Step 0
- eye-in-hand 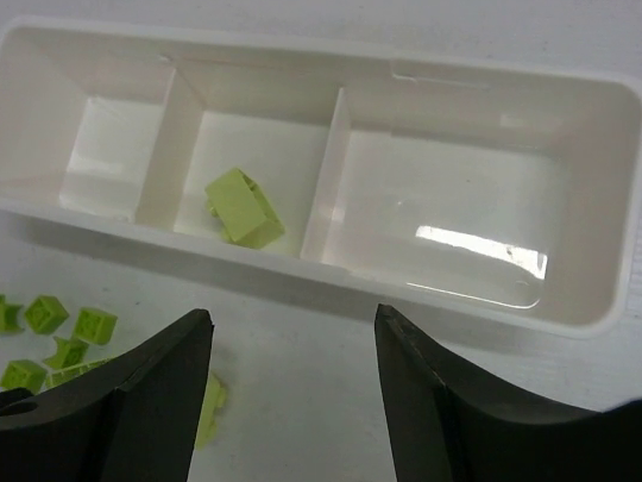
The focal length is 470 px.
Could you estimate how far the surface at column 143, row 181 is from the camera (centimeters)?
22.3 centimetres
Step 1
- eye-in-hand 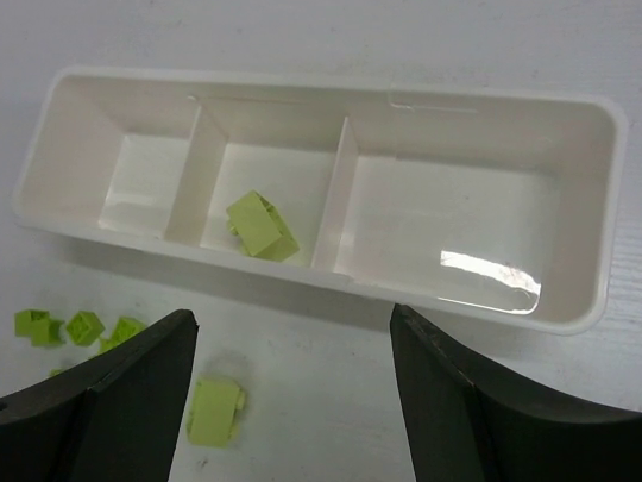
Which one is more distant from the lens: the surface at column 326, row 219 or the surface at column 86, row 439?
the surface at column 326, row 219
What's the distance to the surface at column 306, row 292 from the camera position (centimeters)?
26.5 centimetres
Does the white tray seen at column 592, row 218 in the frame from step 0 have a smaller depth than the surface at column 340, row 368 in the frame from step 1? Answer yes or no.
yes
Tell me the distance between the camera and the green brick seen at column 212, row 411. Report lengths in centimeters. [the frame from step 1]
23.0 centimetres
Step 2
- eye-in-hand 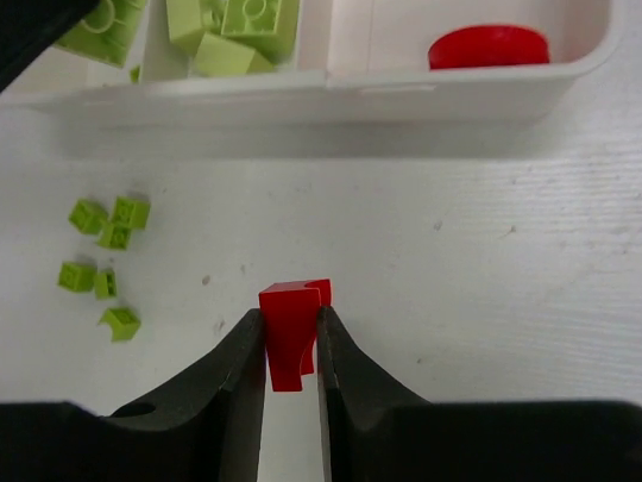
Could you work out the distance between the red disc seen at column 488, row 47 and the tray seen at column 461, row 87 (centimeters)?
3.4 centimetres
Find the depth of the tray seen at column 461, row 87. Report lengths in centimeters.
16.9 centimetres
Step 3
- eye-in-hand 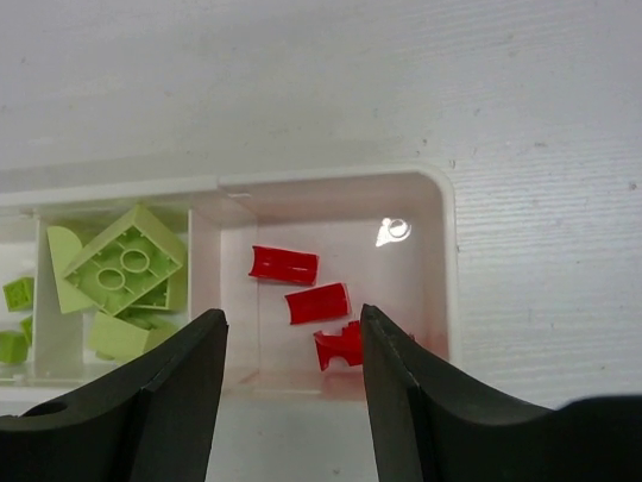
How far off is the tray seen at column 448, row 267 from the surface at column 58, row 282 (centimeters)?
19.2 centimetres
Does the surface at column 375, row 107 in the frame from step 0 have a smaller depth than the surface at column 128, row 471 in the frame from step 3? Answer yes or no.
no
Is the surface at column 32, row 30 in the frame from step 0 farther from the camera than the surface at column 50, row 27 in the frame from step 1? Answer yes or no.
no
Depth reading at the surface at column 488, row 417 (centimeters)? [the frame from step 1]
6.9 centimetres
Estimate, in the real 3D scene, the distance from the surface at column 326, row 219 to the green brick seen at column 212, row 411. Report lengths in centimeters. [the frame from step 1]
11.1 centimetres
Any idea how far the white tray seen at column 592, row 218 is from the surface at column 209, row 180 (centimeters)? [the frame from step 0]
18.5 centimetres
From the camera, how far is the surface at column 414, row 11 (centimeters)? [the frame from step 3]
25.9 centimetres
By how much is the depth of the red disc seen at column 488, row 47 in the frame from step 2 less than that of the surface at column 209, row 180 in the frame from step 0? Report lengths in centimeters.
6.9 centimetres
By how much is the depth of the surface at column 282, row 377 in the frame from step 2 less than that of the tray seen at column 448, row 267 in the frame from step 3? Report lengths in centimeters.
3.5 centimetres
